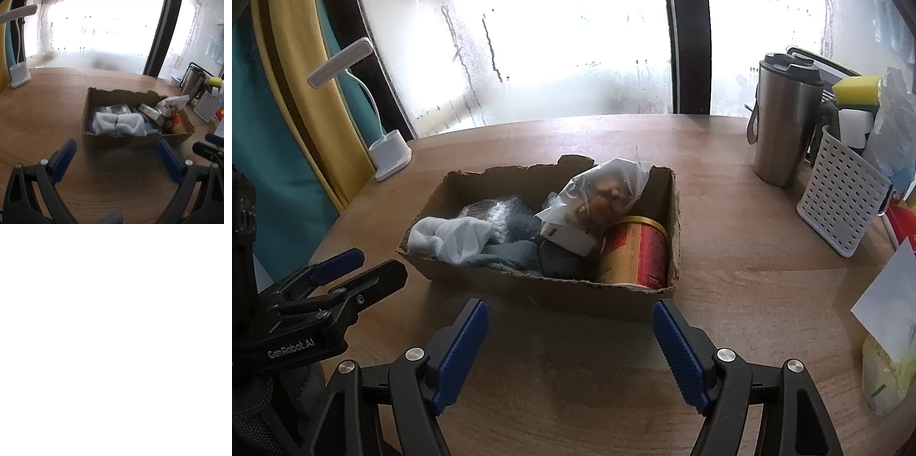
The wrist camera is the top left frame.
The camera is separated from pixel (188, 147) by 9 inches.
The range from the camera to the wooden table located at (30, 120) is 9 inches.
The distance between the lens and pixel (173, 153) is 3 inches.
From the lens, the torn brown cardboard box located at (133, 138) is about 7 inches away.
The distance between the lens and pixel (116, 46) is 18 inches.
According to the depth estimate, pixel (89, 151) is 8 inches from the camera.
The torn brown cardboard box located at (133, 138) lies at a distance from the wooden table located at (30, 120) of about 10 inches.
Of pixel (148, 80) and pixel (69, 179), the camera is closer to pixel (69, 179).
